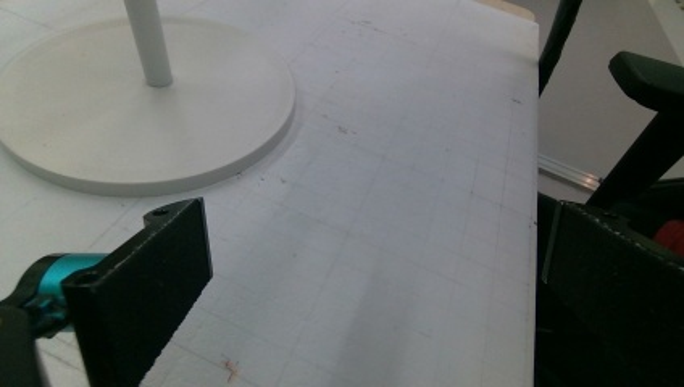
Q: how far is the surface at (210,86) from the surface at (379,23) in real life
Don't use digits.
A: Twenty-four centimetres.
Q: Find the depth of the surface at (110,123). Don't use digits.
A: Twenty-three centimetres.
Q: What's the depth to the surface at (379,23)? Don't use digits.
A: Forty-two centimetres.
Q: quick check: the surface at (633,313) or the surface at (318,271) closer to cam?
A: The surface at (633,313).
